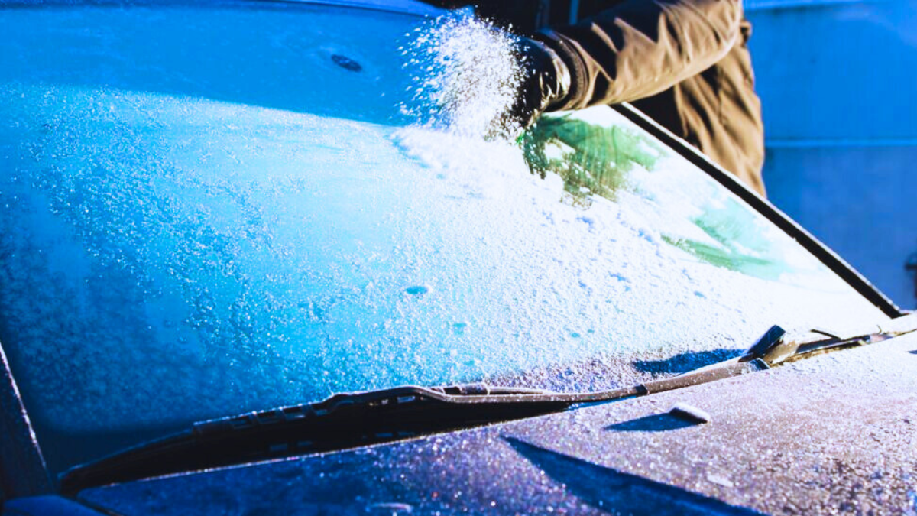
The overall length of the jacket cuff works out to 0.13 m.
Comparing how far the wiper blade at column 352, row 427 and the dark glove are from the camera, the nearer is the wiper blade.
